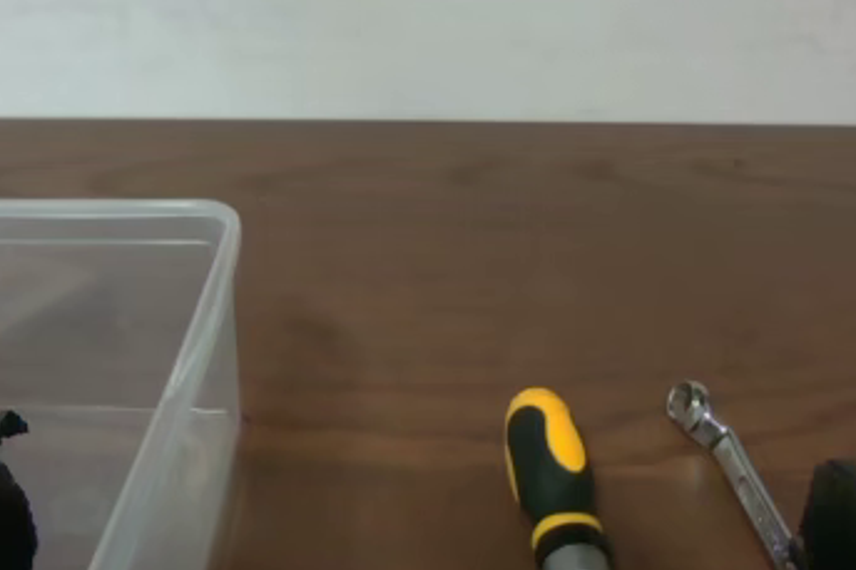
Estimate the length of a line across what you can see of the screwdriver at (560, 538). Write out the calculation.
True size ≈ 2.3 cm
Edge pixels: (534, 547), (600, 525)
Apparent size = sqrt((600 - 534)^2 + (547 - 525)^2) = 70 px
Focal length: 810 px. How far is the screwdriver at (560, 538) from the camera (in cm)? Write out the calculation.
Distance from the camera = focal length * true size / apparent size = 810 * 2.3 / 70 = 26.6 cm
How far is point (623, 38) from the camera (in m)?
0.578
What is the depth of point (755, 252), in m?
0.454
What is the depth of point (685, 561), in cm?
28.3
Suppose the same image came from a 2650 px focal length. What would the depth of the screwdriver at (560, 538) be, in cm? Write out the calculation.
Distance from the camera = focal length * true size / apparent size = 2650 * 2.3 / 70 = 87.1 cm
